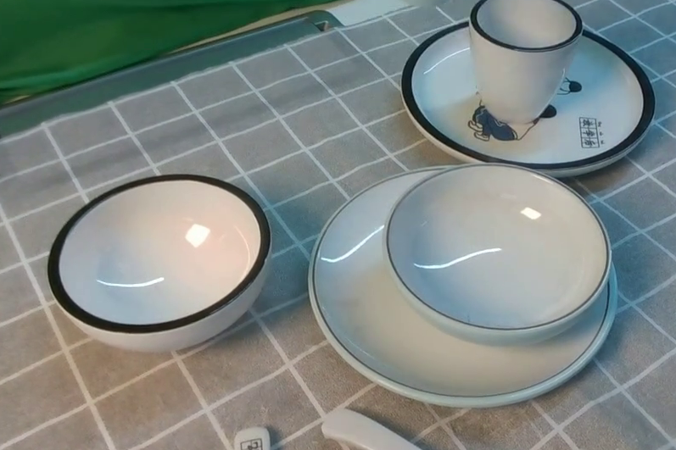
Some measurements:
[request] To pick up the bowl seen at (157,269), how wide is it across? [m]
[reply] 0.114
[request] please estimate depth for the bowl seen at (157,269)
[m]
[reply] 0.440
